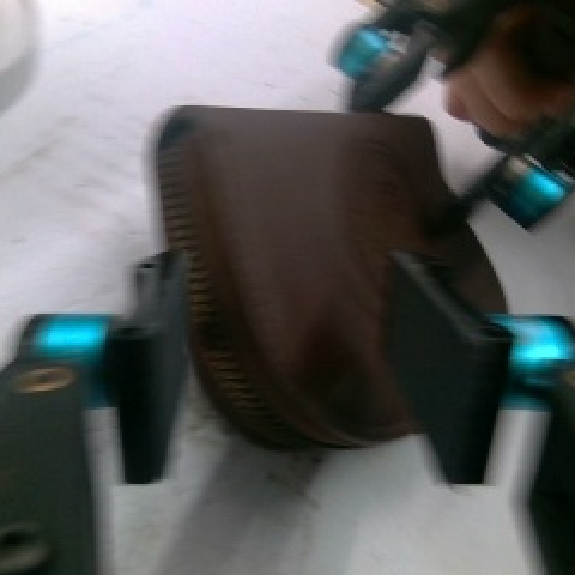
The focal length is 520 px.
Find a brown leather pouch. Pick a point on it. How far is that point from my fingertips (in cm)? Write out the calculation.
Where the fingertips would meet: pixel (286, 322), depth ≈ 11.4 cm
Brown leather pouch: pixel (300, 190), depth ≈ 12.4 cm
Forward = object depth - fingertip depth = 12.4 - 11.4 = 1.0 cm
Right of the fingertips ≈ 0.4 cm
Down from the fingertips ≈ -3.1 cm
Straight-line distance = sqrt(forward^2 + right^2 + down^2) = sqrt(1.0^2 + 0.4^2 + (-3.1)^2) = 3.3 cm
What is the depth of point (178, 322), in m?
0.09
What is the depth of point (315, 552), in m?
0.11
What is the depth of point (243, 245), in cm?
10.4
